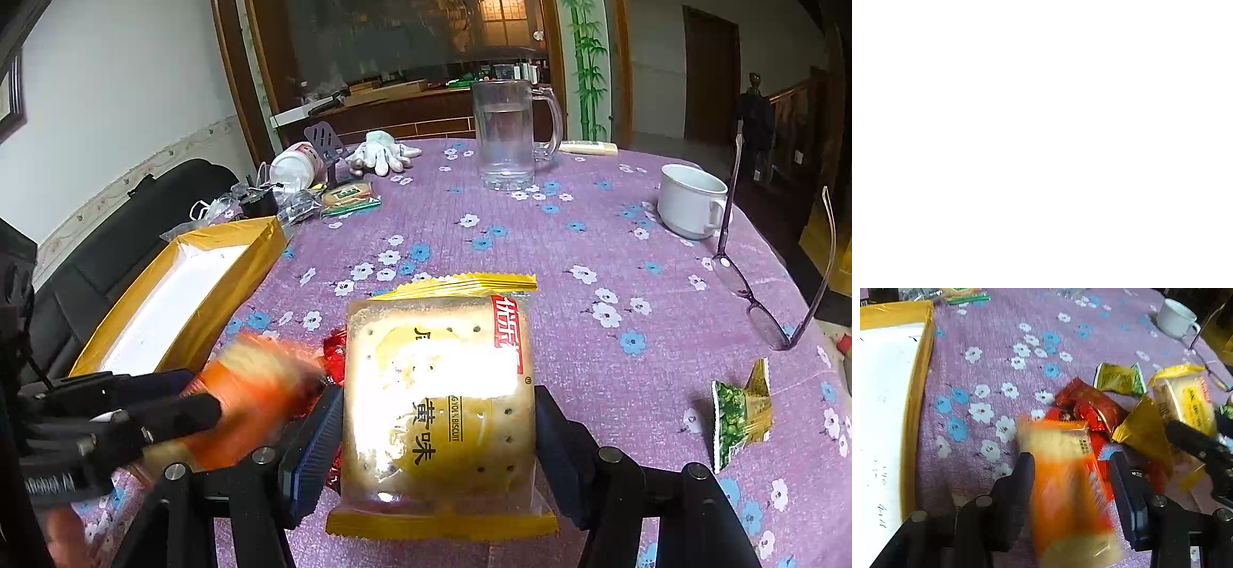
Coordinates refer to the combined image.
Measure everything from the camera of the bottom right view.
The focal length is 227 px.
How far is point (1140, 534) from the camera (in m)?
0.067
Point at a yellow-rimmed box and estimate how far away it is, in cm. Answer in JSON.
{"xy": [921, 363], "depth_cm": 18.6}
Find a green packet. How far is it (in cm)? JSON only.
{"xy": [1119, 378], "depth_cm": 27.6}
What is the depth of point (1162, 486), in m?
0.205
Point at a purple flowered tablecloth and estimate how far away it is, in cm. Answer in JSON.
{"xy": [1009, 313], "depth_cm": 33.7}
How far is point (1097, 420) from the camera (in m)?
0.210
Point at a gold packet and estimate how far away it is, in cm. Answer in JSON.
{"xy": [1141, 430], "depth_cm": 21.7}
